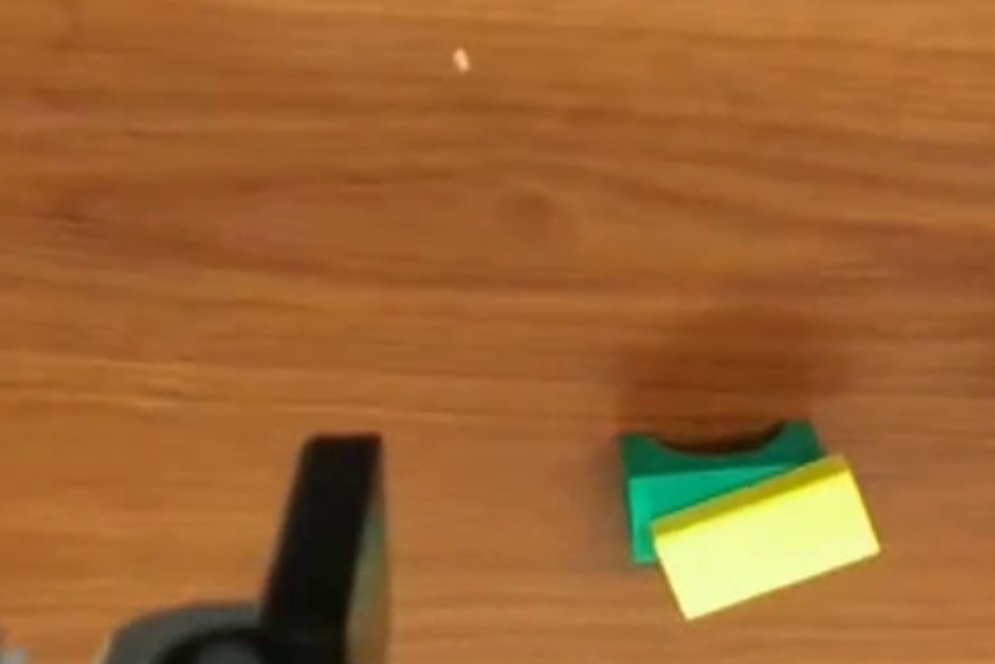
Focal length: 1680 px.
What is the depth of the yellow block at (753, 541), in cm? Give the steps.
True size ≈ 6.4 cm
Edge pixels: (667, 573), (862, 501)
Size in pixels = √((862 - 667)² + (573 - 501)²) = 208 px
Distance from the camera = focal length × true size / size in pixels = 1680 × 6.4 / 208 = 51.7 cm
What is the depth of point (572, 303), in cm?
50.8
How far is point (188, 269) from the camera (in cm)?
50.2
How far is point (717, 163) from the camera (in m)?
0.493
